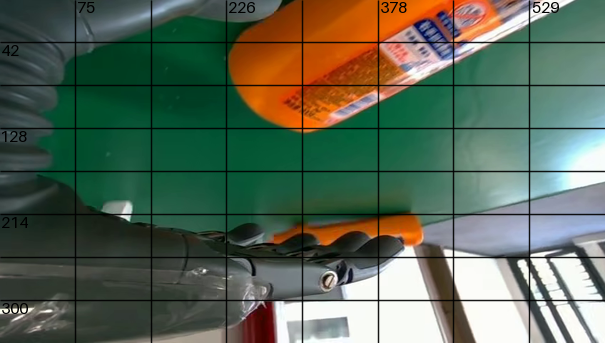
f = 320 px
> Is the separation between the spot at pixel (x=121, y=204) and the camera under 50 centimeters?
yes
